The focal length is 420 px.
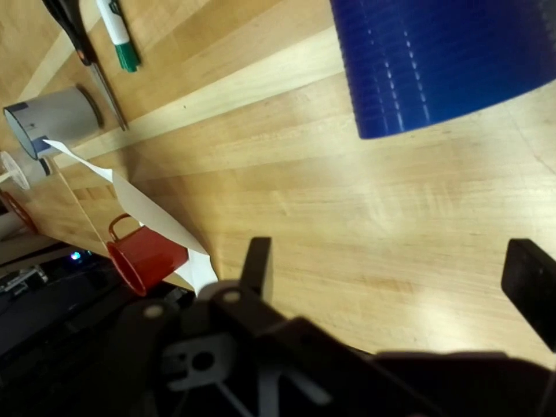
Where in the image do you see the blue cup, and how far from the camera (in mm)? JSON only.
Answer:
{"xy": [448, 63], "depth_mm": 133}

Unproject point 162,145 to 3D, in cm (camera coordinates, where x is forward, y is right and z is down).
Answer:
(50.4, -13.2, -7.3)

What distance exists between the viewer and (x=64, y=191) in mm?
999

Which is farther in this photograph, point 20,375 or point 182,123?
point 20,375

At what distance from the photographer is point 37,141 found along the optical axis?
0.549m

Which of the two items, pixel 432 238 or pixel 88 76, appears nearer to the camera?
pixel 432 238

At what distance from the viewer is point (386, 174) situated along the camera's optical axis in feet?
0.913

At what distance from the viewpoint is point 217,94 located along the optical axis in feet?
1.221

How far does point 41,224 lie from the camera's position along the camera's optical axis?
1516 mm

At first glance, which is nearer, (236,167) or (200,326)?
(200,326)

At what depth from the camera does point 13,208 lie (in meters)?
1.734

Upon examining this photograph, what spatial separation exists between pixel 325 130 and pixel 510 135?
12.7 cm

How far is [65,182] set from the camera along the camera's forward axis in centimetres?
94.5

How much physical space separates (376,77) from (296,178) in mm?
205

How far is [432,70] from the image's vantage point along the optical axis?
13.5 centimetres

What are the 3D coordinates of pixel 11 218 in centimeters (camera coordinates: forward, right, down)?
(177.3, -104.8, 4.0)

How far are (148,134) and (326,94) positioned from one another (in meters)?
0.298

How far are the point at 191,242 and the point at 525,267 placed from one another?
1.490 feet
